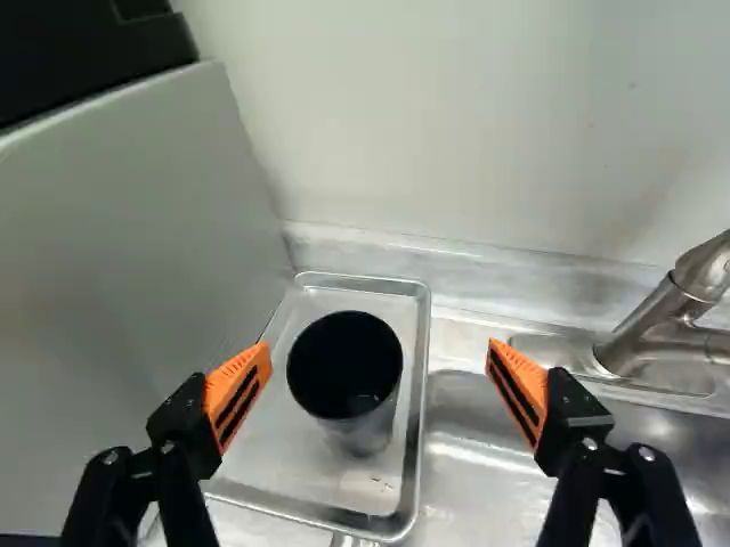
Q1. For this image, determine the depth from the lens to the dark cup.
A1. 21.7 centimeters

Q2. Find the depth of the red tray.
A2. The camera can't see the red tray from here.

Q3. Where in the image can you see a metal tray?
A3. [285, 456]

